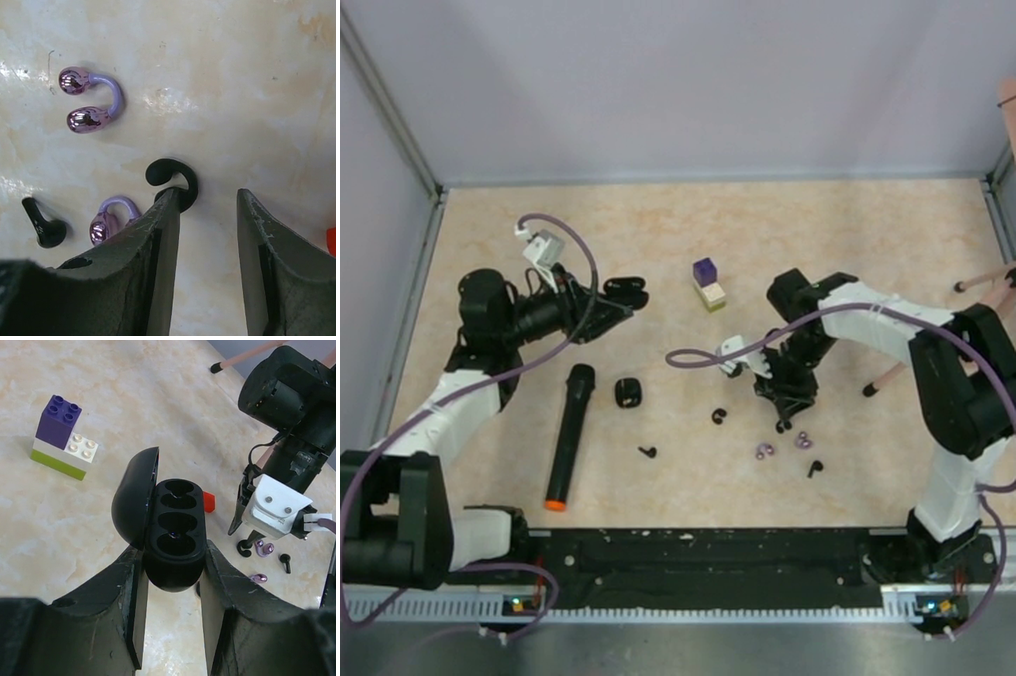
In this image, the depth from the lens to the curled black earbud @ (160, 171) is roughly sixteen centimetres.
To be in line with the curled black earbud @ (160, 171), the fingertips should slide two centimetres to the left.
